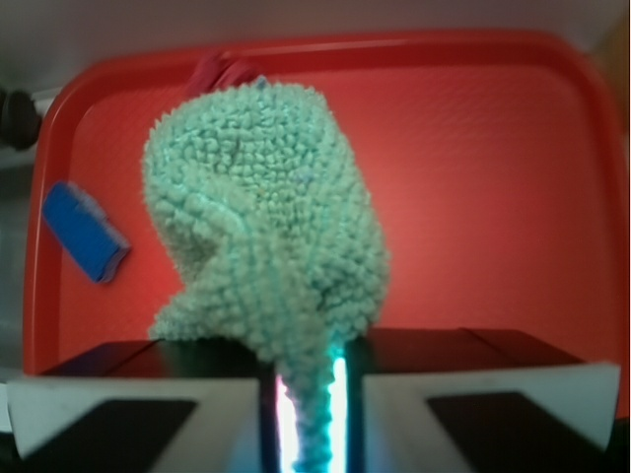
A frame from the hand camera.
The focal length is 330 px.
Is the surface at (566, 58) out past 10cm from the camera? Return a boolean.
True

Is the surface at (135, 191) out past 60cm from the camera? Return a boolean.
False

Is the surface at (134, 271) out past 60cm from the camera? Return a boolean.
False

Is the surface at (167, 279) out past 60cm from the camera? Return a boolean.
False

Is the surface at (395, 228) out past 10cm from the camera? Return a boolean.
True

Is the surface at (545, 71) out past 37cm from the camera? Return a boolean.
False

